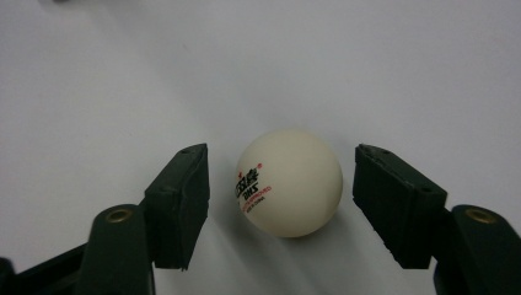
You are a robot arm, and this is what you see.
The ball — how wide is it in reality?
3.5cm
Which is closer: the ball, the white table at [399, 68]?
the ball
How long would a straight line from the white table to the ball at [289, 182] be?
11.1cm
